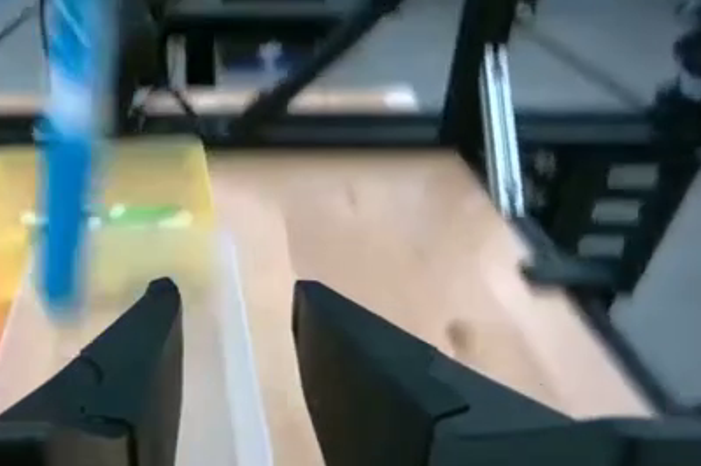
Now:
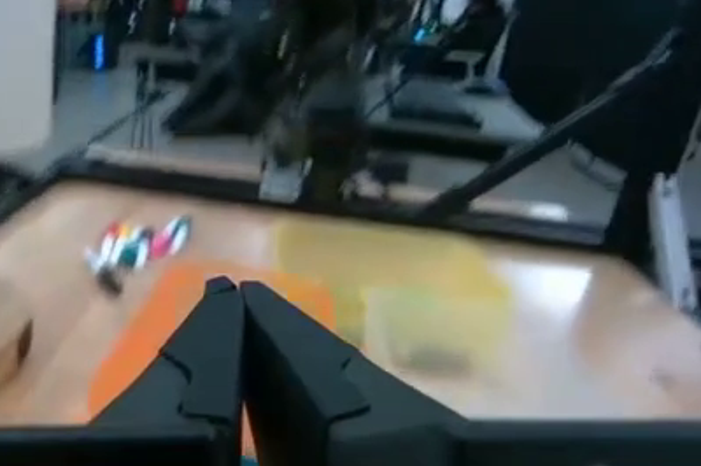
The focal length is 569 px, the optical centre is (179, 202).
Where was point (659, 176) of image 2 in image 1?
[488, 47]
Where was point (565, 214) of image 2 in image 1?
[407, 99]
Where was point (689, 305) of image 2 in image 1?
[516, 211]
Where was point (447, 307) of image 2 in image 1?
hidden
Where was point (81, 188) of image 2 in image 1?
out of view
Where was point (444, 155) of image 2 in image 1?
[292, 37]
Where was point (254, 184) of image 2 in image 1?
[34, 121]
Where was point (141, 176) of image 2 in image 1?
out of view
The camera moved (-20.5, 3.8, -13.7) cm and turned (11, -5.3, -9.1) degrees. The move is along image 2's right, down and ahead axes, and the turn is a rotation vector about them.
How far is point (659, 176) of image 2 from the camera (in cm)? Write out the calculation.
Same point in image 1: (488, 47)
Lens distortion: too large to triangulate
Depth ≈ 64.4 cm
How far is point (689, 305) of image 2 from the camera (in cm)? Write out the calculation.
Same point in image 1: (516, 211)
Lens distortion: too large to triangulate
Depth ≈ 58.0 cm
